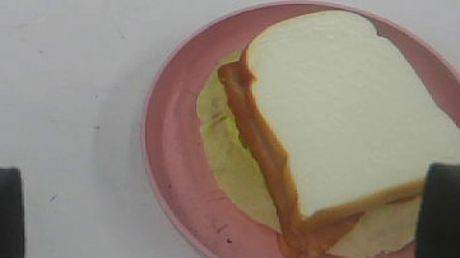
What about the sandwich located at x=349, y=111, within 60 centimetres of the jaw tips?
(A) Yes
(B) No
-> A
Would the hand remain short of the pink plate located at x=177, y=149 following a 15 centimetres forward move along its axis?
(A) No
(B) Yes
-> B
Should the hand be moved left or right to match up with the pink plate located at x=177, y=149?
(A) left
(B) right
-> A
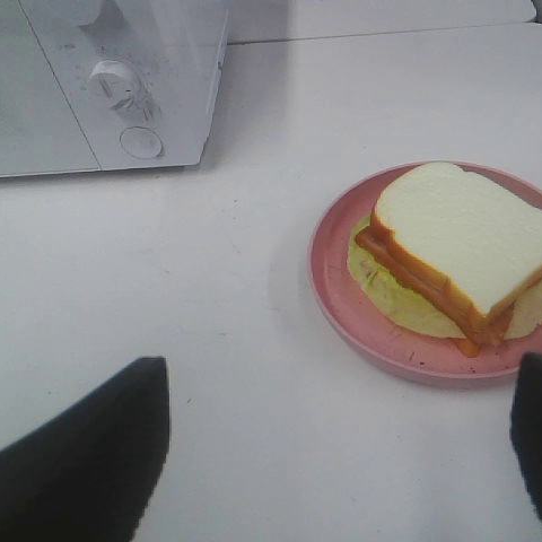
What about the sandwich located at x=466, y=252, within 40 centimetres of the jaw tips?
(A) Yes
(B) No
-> A
